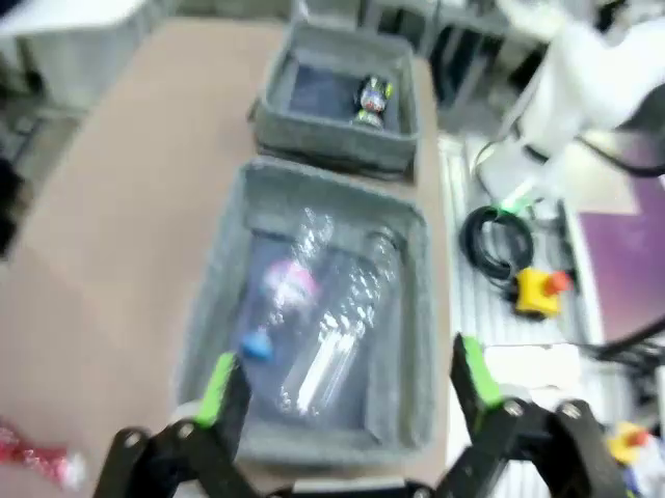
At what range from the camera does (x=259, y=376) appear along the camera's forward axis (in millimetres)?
374

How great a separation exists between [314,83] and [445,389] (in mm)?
536

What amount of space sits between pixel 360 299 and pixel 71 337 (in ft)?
1.132

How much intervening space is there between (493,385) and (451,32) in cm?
186.9

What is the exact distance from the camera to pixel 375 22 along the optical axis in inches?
54.61

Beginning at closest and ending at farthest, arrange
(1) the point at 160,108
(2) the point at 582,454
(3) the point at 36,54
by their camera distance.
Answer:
(2) the point at 582,454, (1) the point at 160,108, (3) the point at 36,54

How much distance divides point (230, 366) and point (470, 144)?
0.836 metres

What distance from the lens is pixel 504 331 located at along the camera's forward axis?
2.006 ft

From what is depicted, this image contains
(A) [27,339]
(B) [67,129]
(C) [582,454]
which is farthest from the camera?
(B) [67,129]

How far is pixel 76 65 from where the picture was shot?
54.22 inches

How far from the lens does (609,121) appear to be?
45.6 cm

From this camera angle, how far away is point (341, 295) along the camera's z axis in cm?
43.8

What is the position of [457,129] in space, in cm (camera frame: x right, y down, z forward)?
(65.8, -66.4, 184.8)

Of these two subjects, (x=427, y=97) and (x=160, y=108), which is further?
(x=427, y=97)

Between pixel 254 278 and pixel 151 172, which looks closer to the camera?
pixel 254 278

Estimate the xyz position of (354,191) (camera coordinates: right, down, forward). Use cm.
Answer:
(2.4, -7.1, 41.7)

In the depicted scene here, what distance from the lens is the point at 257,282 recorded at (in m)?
0.425

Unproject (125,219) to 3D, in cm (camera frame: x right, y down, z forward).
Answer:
(-27.1, -4.6, 44.0)

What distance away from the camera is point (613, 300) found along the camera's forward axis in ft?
1.995

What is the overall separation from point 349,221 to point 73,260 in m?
0.354

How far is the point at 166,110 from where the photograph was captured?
21.48 inches

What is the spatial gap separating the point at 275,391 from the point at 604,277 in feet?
2.221

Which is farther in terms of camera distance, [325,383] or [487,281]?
[487,281]
